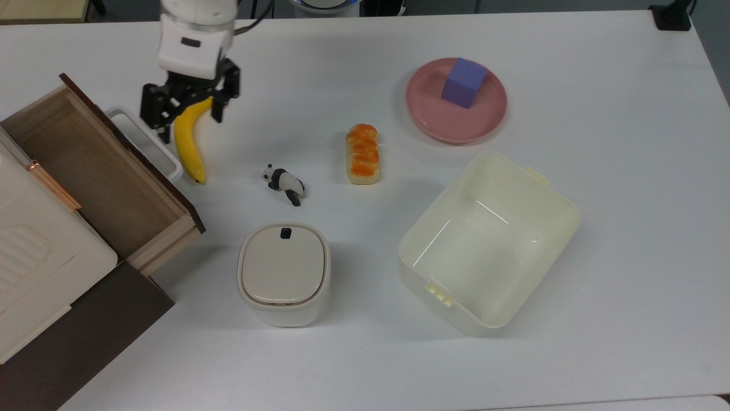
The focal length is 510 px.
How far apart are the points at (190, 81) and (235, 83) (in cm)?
10.5
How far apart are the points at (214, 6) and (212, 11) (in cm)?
0.6
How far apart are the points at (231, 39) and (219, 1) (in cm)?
6.2
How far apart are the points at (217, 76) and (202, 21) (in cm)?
9.5
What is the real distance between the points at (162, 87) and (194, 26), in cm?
11.8
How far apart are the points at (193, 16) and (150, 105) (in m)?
0.15
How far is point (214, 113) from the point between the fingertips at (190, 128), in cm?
4.4
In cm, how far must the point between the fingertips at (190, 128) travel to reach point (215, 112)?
4.6
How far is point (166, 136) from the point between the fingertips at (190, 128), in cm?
5.2
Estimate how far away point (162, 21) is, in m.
0.59
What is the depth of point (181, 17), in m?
0.58
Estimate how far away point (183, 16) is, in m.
0.58
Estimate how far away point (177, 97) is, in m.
0.69
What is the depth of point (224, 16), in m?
0.60
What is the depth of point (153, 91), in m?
0.66
